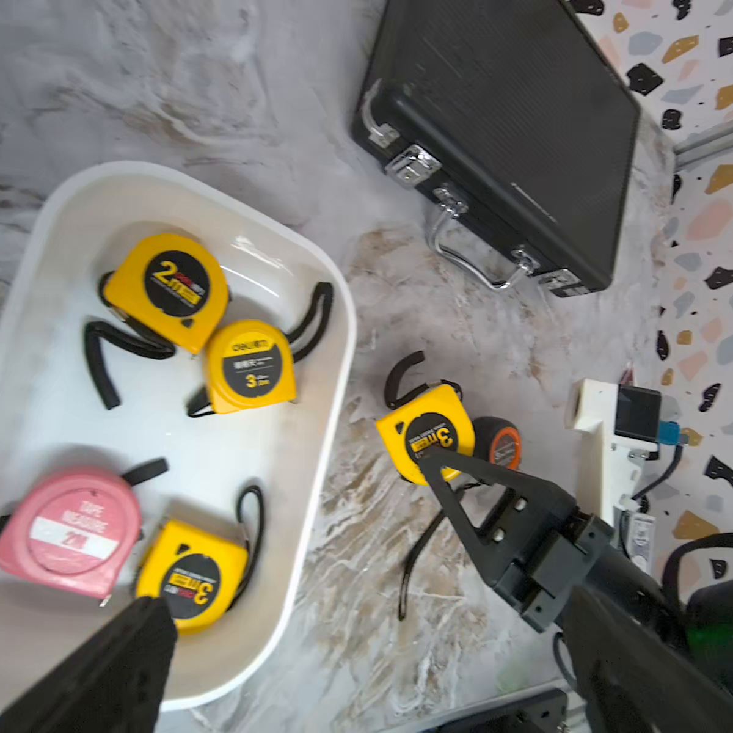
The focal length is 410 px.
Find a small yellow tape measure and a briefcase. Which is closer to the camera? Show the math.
Small yellow tape measure: at (166, 286), depth ~ 23.6 cm
Briefcase: at (496, 118), depth ~ 32.7 cm
Compare the depths: 23.6 < 32.7
Closer: small yellow tape measure
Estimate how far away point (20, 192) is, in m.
0.22
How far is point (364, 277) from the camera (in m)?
0.34
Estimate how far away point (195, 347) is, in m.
0.25
